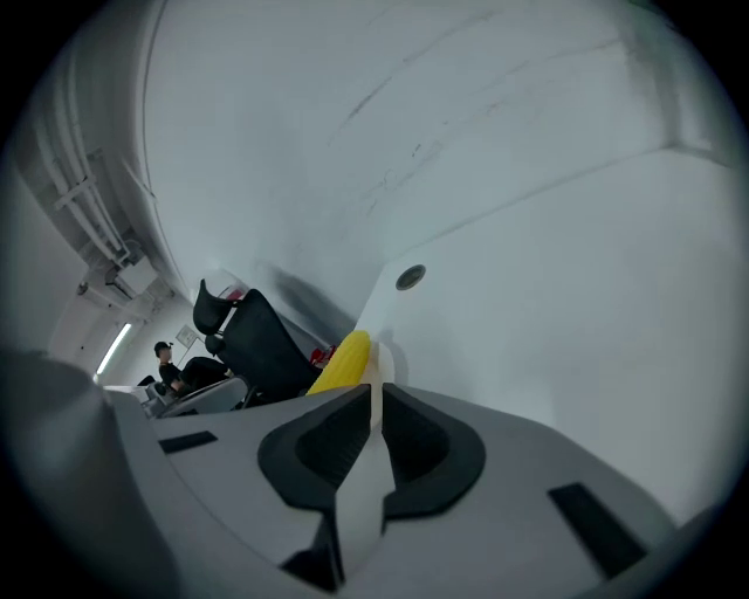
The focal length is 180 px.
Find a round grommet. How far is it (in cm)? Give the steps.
Pixel: (411, 279)
Opposite edges: (398, 290), (423, 265)
Span in pixels = √((423 − 398)² + (290 − 265)²) = 35 px
Actual span ≈ 7.2 cm
Distance = focal length × actual span ÷ span in pixels = 180 × 7.2 ÷ 35 = 37.0 cm
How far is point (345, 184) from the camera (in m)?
0.367
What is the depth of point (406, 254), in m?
0.446
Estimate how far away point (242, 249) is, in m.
0.713
